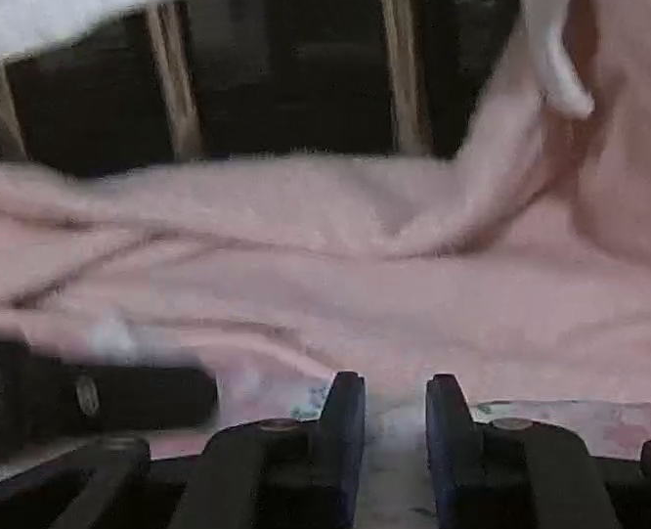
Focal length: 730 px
which nearer point (629, 77) vs point (454, 270): Point (629, 77)
range point (454, 270) to point (211, 229): 11.4 centimeters
estimated depth of point (211, 229): 33.7 centimeters
viewer distance to point (317, 104): 37.7 centimeters
camera depth of point (348, 194): 33.3 centimeters
point (132, 240) depth from viewpoint: 35.1 centimeters
